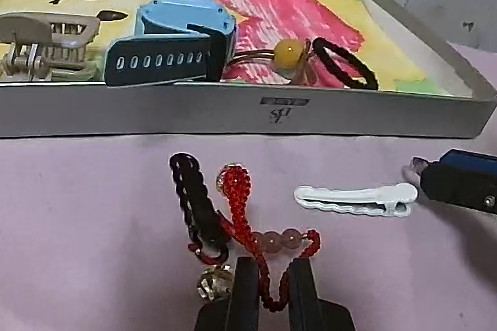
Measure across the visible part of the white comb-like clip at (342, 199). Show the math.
Actual size ≈ 5.6 cm
Edge pixels: (295, 199), (415, 199)
Apparent size = 415 - 295 = 120 px
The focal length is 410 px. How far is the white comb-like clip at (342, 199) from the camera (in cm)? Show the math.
Depth = focal length * actual size / apparent size = 410 * 5.6 / 120 = 19.1 cm
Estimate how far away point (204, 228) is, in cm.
14.8
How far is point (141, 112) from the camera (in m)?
0.170
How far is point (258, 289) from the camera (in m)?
0.101
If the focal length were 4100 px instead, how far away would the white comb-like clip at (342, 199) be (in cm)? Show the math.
Depth = focal length * actual size / apparent size = 4100 * 5.6 / 120 = 191.3 cm
